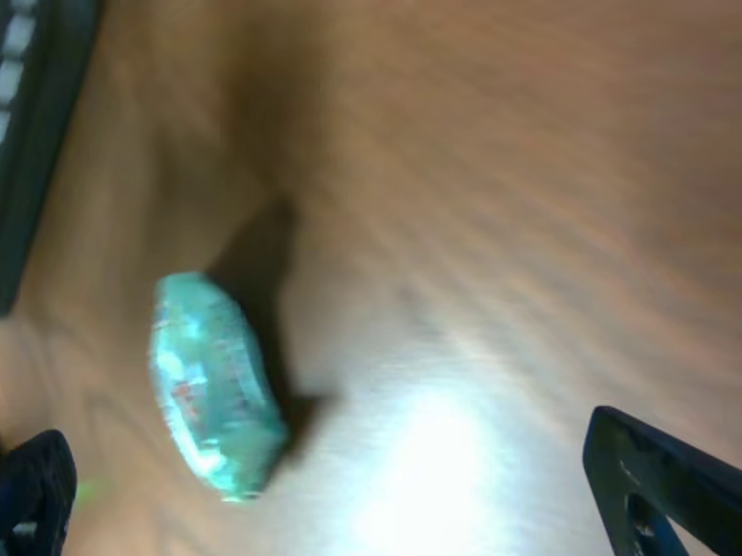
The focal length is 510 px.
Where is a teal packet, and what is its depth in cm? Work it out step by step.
Location: (206, 372)
Edges: (175, 275), (250, 497)
Size in the image = sqrt((250 - 175)^2 + (497 - 275)^2) = 234 px
Physical size ≈ 11.1 cm
Distance from the camera = focal length * physical size / size in the image = 510 * 11.1 / 234 = 24.2 cm
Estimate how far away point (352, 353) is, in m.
0.231
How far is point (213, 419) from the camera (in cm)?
23.5
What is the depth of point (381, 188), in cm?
22.0
